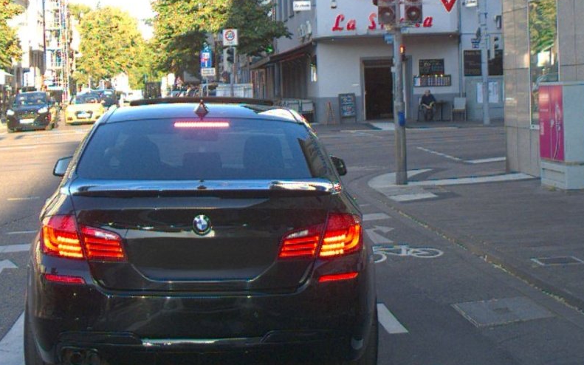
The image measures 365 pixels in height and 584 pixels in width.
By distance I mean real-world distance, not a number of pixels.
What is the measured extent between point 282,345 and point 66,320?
1001 mm

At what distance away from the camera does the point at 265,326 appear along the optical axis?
221 inches

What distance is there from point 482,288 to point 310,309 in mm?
3666

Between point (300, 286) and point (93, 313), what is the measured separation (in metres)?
0.97

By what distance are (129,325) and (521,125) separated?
13814mm

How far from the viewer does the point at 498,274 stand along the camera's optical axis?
964cm

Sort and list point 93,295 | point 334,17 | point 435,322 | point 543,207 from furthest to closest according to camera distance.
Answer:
point 334,17, point 543,207, point 435,322, point 93,295

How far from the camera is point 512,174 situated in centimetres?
1816

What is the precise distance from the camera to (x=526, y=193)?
15510 millimetres

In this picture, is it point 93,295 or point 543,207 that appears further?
point 543,207

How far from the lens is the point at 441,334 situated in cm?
764

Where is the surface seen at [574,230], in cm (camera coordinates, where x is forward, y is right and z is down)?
(1159, 269, 43)

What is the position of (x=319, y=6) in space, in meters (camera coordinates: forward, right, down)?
(46.62, 1.08, -6.60)

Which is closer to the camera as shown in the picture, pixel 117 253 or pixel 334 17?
pixel 117 253

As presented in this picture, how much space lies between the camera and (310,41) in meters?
49.4

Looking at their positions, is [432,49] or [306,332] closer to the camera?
[306,332]

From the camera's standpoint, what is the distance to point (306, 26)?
163 ft

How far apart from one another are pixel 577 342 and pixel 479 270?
2761 mm

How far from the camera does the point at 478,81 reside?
4726 cm

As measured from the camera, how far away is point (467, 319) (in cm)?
805

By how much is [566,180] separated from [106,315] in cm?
1095

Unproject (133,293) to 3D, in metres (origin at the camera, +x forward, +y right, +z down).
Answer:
(5.68, -0.75, 0.50)

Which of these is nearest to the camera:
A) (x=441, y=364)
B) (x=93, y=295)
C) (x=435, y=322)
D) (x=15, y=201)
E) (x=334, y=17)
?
(x=93, y=295)
